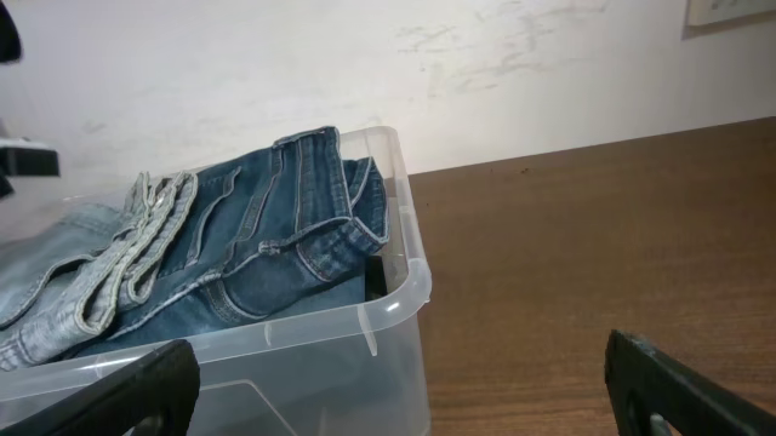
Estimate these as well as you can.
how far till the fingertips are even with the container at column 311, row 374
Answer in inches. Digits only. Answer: 3.6
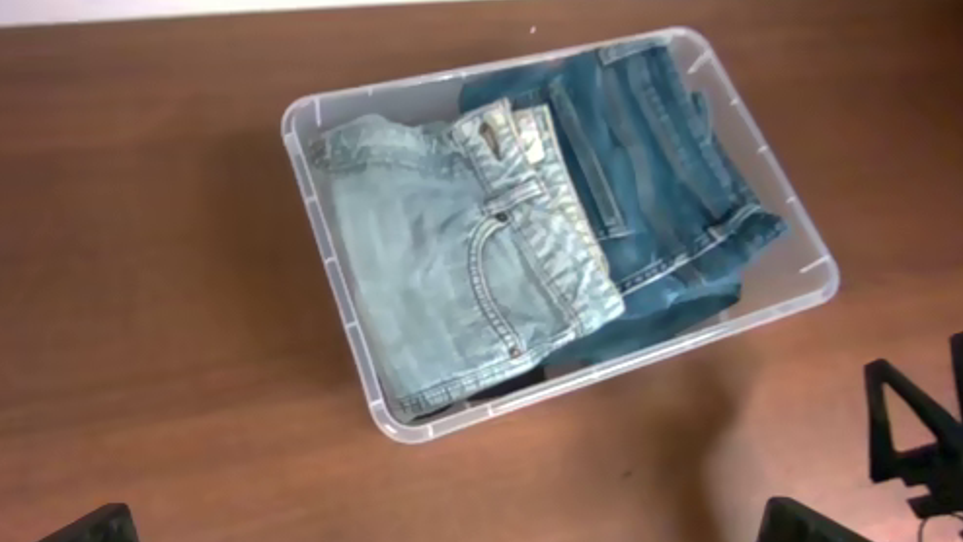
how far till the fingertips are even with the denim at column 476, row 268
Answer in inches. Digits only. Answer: 14.5
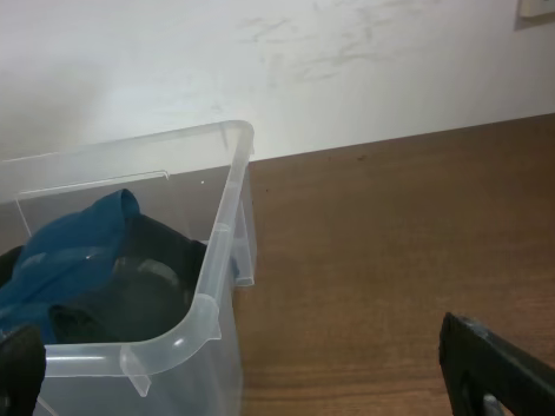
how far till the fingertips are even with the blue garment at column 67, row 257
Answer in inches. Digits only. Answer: 8.4
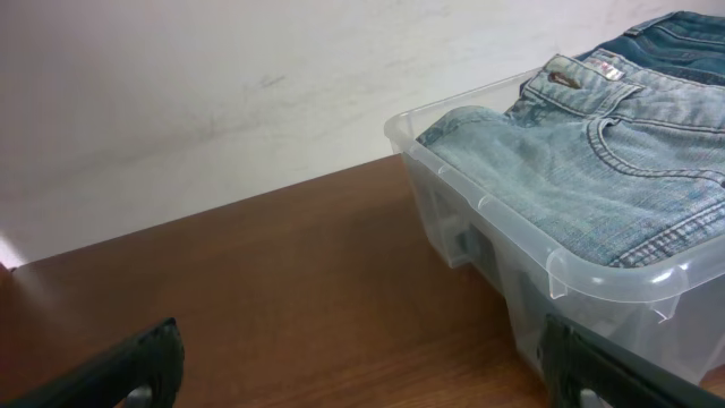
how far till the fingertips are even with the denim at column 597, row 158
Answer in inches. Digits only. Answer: 6.5
